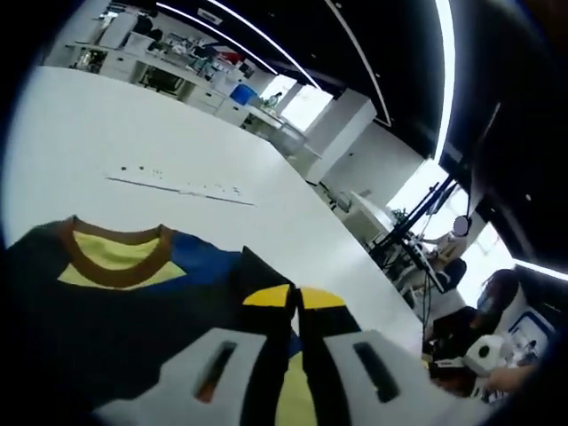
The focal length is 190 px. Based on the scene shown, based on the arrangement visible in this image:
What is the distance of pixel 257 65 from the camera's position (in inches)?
215.53

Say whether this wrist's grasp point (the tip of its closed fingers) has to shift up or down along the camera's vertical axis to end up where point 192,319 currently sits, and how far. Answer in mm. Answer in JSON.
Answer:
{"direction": "down", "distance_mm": 50}

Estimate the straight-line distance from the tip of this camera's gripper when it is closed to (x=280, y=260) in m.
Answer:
0.183

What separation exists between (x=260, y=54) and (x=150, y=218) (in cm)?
745.7

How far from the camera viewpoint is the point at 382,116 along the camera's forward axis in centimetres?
420.3

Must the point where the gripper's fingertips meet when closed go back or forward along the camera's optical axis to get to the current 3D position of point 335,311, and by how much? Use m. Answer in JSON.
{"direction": "back", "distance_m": 0.046}

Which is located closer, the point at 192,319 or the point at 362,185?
the point at 192,319

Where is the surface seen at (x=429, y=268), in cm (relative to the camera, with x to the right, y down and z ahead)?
(57.1, 25.1, 59.1)

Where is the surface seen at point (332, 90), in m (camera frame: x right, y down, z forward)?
(1.258, -3.696, 4.940)

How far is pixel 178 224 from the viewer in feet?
0.697

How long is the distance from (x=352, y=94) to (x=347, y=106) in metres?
0.419

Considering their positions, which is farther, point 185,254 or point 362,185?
point 362,185

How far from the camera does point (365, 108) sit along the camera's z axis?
3784 mm

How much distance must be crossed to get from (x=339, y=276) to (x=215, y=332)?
36.5 cm

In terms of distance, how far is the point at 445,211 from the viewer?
336.8 cm

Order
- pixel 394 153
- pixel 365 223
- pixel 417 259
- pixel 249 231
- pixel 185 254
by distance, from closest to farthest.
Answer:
pixel 185 254 → pixel 249 231 → pixel 417 259 → pixel 365 223 → pixel 394 153

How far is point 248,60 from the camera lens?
16.983ft

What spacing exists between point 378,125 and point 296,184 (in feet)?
16.870

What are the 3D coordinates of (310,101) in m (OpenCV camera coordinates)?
(0.592, -3.510, 5.458)

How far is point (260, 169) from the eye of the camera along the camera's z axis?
0.594 m

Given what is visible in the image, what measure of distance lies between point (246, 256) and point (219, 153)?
335mm

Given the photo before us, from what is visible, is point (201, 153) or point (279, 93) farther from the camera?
point (279, 93)

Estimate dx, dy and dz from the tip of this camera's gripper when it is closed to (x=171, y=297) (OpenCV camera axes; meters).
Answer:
(-0.109, 0.033, 0.008)

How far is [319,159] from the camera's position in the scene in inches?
165.20

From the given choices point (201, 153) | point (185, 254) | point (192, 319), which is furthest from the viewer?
point (201, 153)

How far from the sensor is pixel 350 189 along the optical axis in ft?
16.231

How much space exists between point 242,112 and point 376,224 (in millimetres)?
2084
